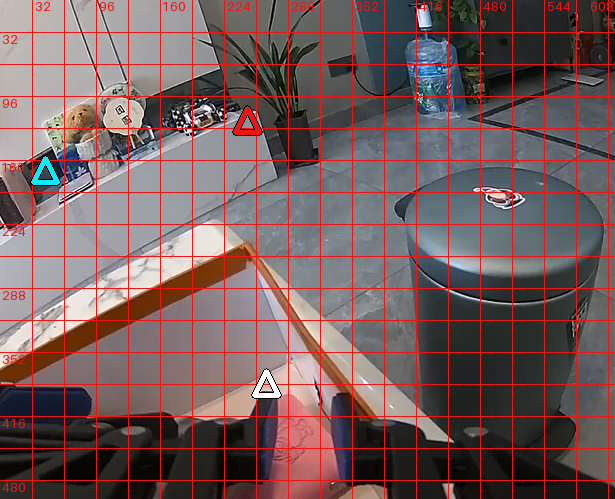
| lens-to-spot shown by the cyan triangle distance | 1.50 m |
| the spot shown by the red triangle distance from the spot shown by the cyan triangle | 0.86 m |
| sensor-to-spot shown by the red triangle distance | 1.59 m |
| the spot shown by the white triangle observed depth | 0.31 m |
